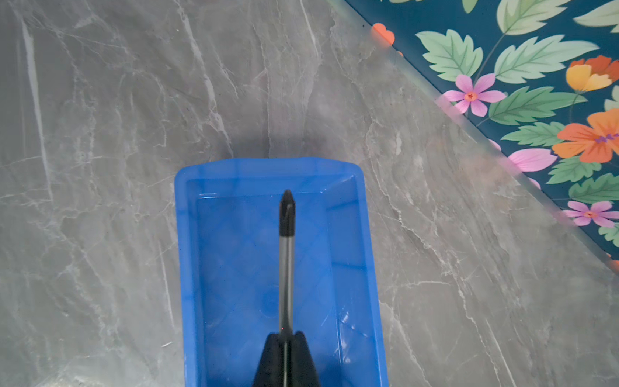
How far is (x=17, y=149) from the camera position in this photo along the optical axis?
0.17 metres

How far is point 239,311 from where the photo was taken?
199 mm

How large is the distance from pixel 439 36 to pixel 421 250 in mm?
234

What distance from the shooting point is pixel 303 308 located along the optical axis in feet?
0.72

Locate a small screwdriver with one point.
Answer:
[286,265]

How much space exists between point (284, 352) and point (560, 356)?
17.38 inches

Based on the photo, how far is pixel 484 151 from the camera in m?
0.35

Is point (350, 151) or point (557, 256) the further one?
point (557, 256)

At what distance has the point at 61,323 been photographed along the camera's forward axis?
0.518 ft

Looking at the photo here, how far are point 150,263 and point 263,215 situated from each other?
0.315 ft

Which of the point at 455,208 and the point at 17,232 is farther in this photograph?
the point at 455,208

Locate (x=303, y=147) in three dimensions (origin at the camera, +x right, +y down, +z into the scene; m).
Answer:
(-0.007, -0.043, 0.249)

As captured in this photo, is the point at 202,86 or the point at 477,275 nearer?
the point at 202,86

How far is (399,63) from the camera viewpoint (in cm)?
32.1

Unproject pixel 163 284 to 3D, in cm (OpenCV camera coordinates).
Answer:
(-11.6, 6.8, 18.5)

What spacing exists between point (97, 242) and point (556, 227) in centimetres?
55.4

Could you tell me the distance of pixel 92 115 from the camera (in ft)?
0.62

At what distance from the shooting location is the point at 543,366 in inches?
12.61
